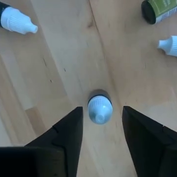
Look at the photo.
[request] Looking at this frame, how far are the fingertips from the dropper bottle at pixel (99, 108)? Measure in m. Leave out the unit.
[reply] 0.01
